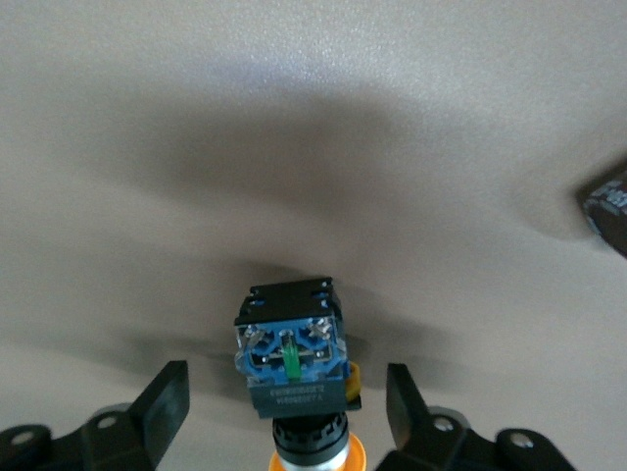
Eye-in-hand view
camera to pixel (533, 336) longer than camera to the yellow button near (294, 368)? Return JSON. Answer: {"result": true}
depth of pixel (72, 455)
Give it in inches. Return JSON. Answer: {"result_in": 4.0}
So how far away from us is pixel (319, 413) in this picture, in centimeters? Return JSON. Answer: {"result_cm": 13.2}
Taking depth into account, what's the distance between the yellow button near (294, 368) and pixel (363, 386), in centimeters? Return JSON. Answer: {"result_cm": 5.0}
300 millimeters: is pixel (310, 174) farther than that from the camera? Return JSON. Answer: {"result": false}
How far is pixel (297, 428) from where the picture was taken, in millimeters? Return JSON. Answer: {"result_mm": 136}
